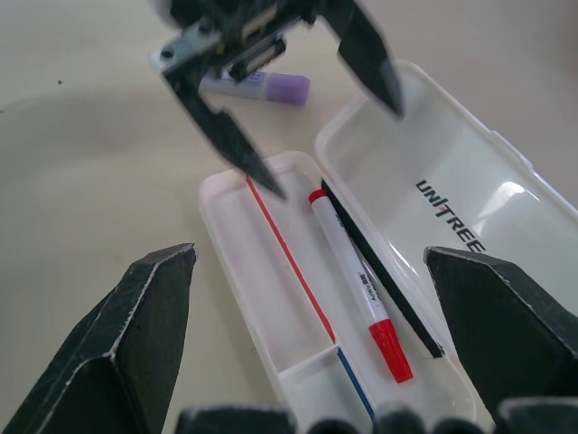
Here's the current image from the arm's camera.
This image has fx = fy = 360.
Query: How much distance separates the camera from the red marker located at column 353, row 284?
a. 21.4cm
b. 78.6cm
c. 41.0cm
d. 11.2cm
Result: a.
Query: How far off is the red marker located at column 353, row 284 from the black pen located at column 384, row 287? In centimetres, please.
Result: 2.0cm.
Query: distance camera the black pen located at column 384, row 287
a. 45.6cm
b. 21.7cm
Result: b.
Query: how far the thin red pen located at column 289, row 258 from pixel column 377, row 377
a. 4.9cm
b. 14.9cm
c. 8.5cm
Result: c.
Query: I need to know which of pixel column 315, row 322 and the purple highlighter located at column 258, row 87 is farther from the camera.
a. pixel column 315, row 322
b. the purple highlighter located at column 258, row 87
Result: b.
